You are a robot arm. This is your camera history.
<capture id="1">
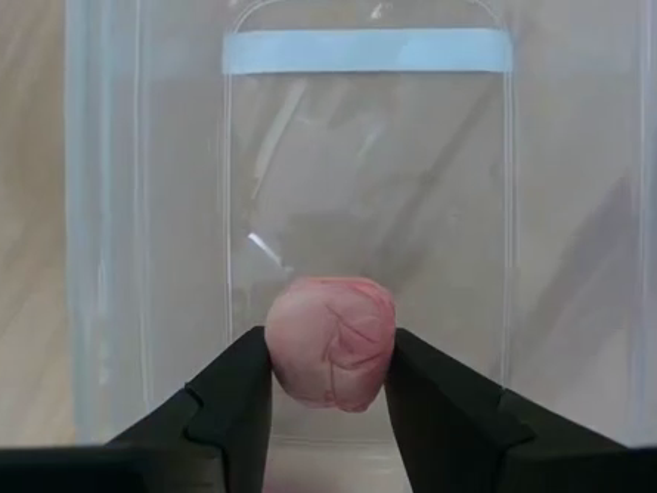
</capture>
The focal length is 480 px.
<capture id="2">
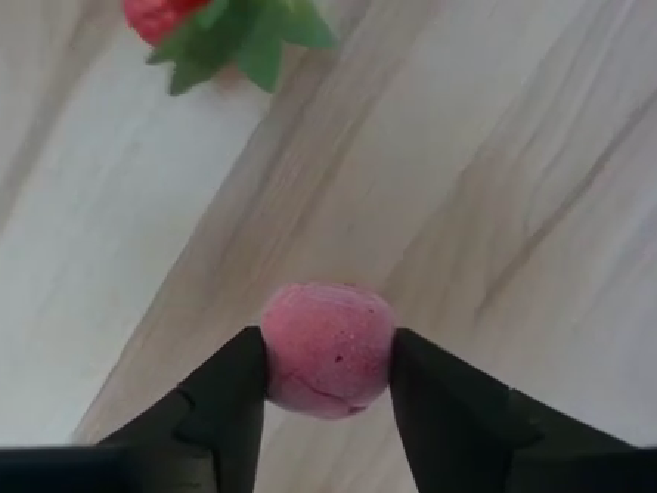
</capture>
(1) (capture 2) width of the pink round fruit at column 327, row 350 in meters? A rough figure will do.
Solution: 0.03 m
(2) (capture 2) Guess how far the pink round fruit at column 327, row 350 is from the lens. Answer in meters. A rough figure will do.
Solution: Roughly 0.10 m from the viewpoint.
